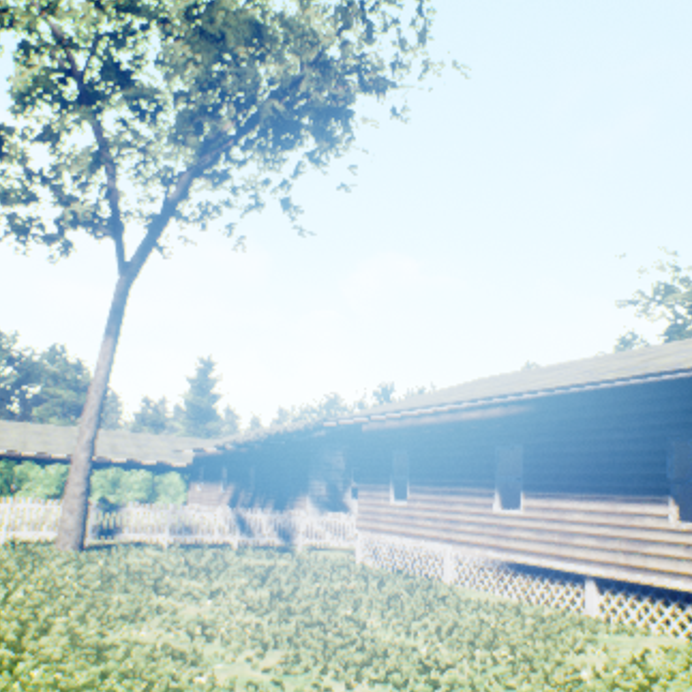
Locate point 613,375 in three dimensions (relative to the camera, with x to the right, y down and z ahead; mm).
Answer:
(5003, 548, 12456)

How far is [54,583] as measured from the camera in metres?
14.7

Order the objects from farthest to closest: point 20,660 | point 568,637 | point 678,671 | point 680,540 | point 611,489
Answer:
point 611,489
point 680,540
point 568,637
point 678,671
point 20,660

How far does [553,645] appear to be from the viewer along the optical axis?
418 inches

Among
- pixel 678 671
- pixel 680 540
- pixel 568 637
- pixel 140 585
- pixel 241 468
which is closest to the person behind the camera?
pixel 678 671

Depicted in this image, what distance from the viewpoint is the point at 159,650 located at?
9.12 metres

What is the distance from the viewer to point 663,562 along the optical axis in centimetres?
1211

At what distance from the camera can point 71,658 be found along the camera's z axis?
8.69 meters

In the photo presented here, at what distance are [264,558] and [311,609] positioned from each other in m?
9.43

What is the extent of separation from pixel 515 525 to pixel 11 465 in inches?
1528

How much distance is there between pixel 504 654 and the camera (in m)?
9.98

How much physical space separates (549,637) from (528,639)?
65 centimetres

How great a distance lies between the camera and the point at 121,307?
74.7ft

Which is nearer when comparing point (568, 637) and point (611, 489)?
point (568, 637)

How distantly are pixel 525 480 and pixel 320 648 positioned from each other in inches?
293

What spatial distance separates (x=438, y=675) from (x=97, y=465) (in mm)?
46394

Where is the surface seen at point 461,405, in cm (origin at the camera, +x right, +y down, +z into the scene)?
(280, 141, 1624)

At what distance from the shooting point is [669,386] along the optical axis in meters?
12.5

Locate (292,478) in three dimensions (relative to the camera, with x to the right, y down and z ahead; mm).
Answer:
(-2370, 6145, 32603)

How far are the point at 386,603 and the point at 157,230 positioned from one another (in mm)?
14986

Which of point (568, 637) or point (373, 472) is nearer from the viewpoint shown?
point (568, 637)

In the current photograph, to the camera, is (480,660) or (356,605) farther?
(356,605)

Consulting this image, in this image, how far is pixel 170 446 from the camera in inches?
2180
